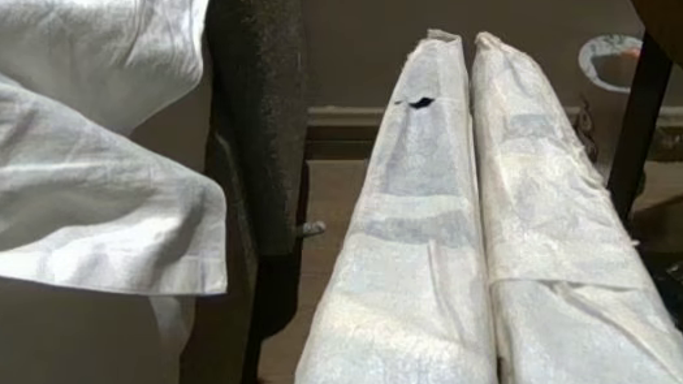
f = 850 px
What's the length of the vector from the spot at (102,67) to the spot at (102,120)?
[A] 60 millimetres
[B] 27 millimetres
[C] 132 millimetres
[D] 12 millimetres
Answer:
B
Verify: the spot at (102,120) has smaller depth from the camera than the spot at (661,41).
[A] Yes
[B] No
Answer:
A
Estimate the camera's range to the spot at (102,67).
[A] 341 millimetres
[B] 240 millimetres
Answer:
A
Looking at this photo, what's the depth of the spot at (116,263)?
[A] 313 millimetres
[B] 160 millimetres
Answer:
A
